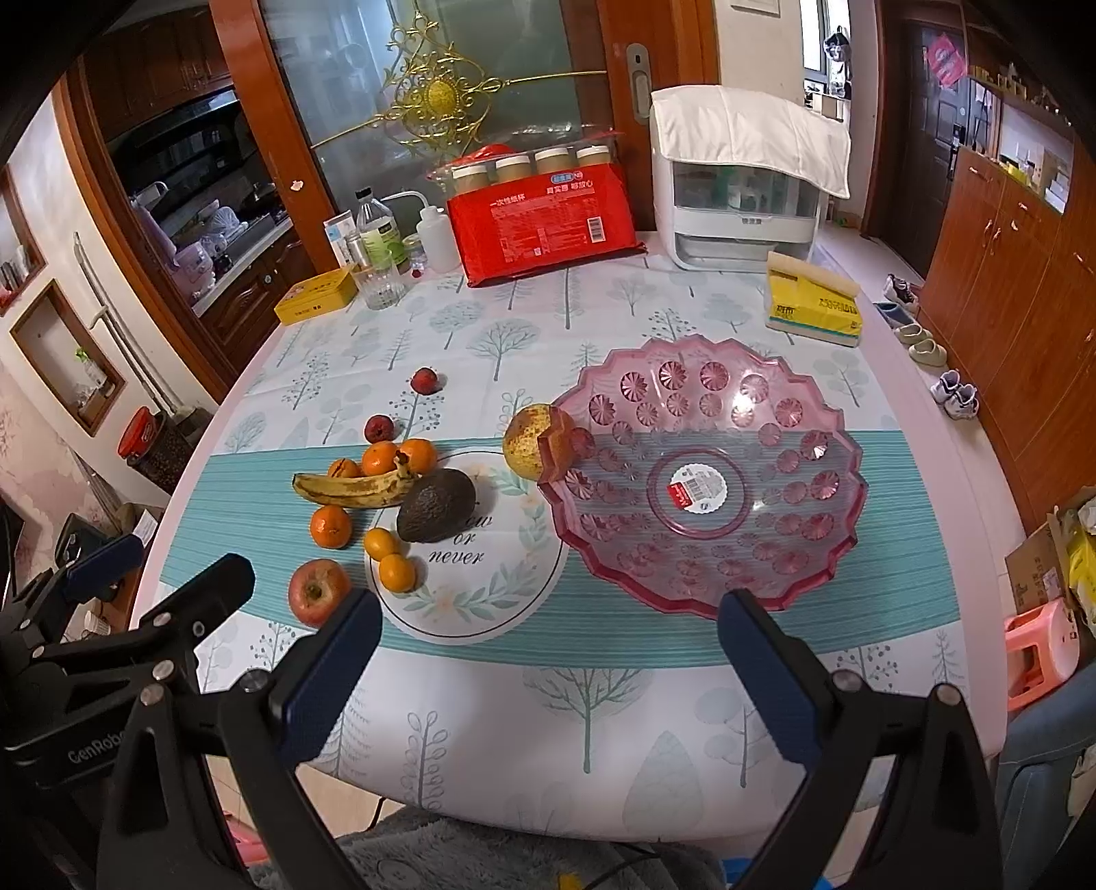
Poking the pink bowl @ <713, 474> so it moves toward the image's vertical centre line: right or left side?
1. left
2. right
2
Should I tell someone to clear more table space for the pink bowl @ <713, 474> than for the dark avocado?
1. yes
2. no
1
Claim one: the orange @ <329, 526> is bigger than the pink bowl @ <713, 474>. Claim two: the pink bowl @ <713, 474> is bigger than the orange @ <329, 526>. Which claim is true, claim two or claim one?
1. claim one
2. claim two
2
